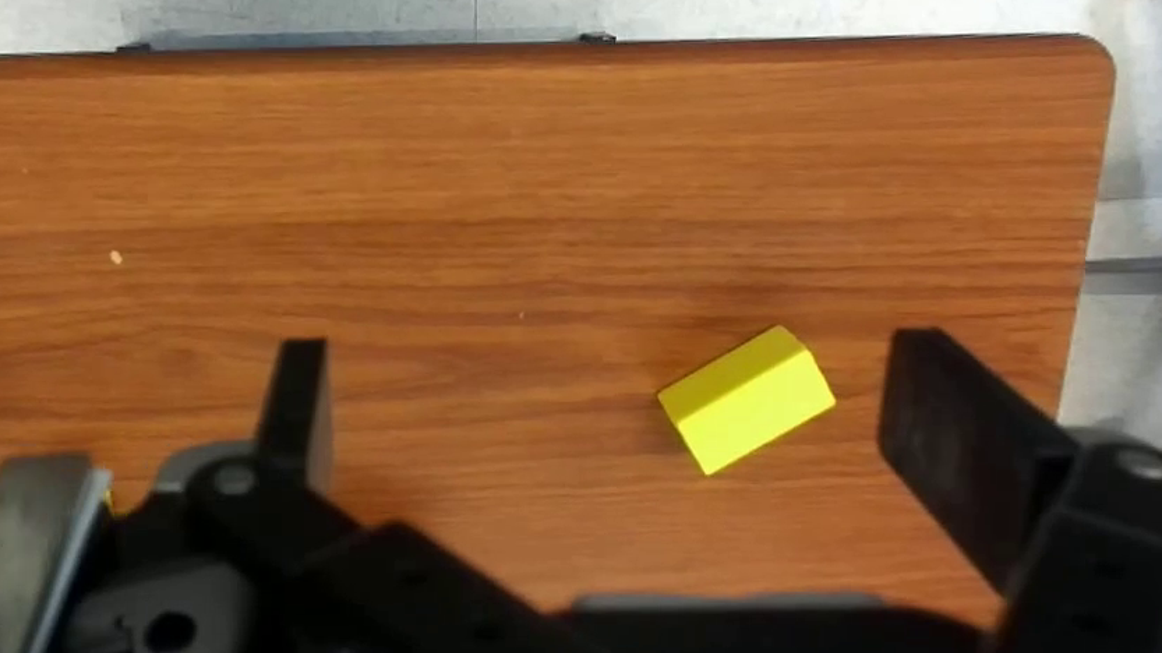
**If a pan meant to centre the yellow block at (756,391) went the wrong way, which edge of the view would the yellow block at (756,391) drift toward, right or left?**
Right

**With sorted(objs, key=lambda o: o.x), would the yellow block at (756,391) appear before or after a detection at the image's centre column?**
After

